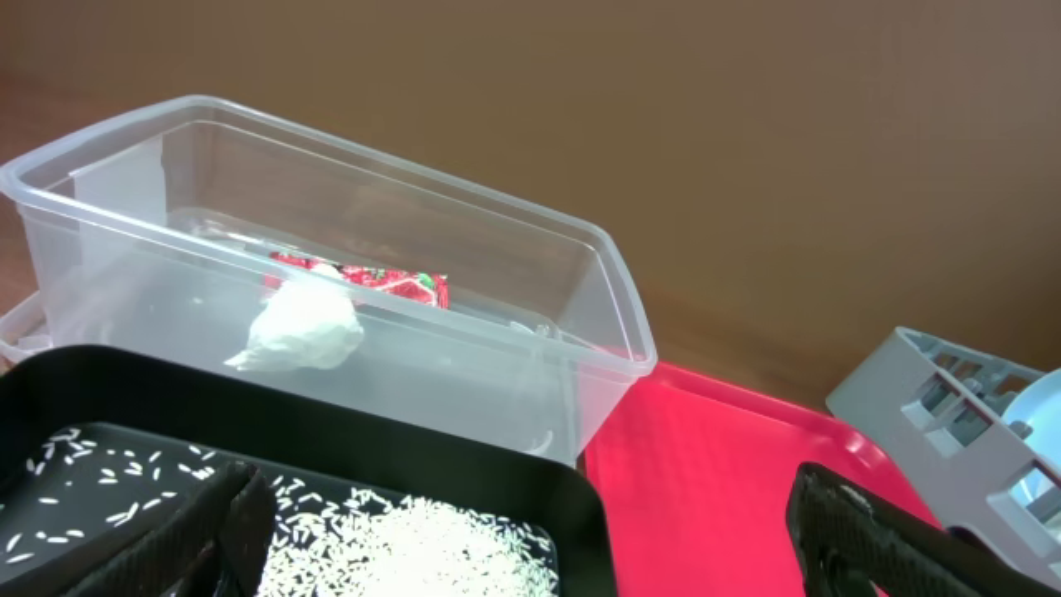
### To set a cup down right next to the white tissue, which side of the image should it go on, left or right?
left

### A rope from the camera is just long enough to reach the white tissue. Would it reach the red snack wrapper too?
no

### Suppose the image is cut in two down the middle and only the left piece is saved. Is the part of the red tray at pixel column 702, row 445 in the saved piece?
no

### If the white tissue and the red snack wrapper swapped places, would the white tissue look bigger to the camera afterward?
no

